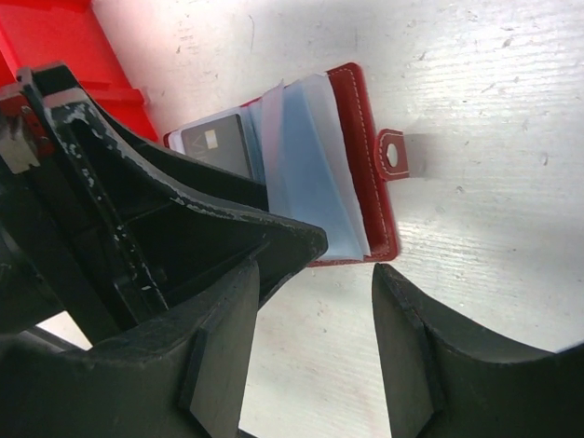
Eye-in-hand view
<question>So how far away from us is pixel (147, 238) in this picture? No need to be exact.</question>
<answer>Approx. 6 in</answer>
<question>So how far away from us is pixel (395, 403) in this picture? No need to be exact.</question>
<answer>Approx. 4 in</answer>
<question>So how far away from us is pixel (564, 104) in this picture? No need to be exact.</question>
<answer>Approx. 6 in</answer>
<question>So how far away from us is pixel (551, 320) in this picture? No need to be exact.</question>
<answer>Approx. 7 in</answer>
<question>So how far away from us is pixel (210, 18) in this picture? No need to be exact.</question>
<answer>Approx. 10 in</answer>
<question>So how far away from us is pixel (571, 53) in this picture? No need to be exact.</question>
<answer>Approx. 6 in</answer>
